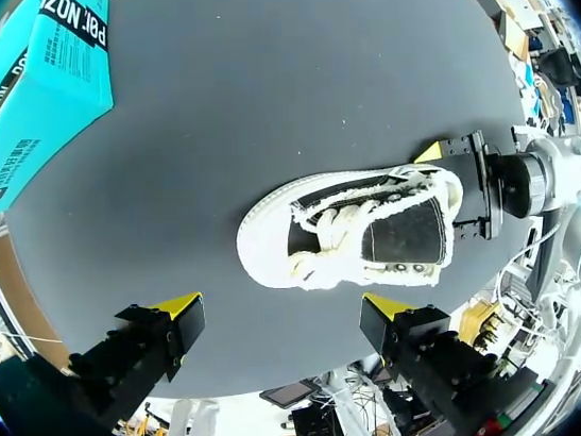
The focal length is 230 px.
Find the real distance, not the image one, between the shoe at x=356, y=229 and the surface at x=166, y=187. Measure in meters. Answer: I get 0.189 meters.
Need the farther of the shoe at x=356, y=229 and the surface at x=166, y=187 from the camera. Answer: The surface at x=166, y=187 is more distant.
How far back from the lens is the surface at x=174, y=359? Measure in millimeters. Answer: I'd say 70 millimeters.
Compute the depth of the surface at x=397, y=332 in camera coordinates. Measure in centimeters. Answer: Approximately 7.0 centimeters.
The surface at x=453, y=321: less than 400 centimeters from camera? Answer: Yes
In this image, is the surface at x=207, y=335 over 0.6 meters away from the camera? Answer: No
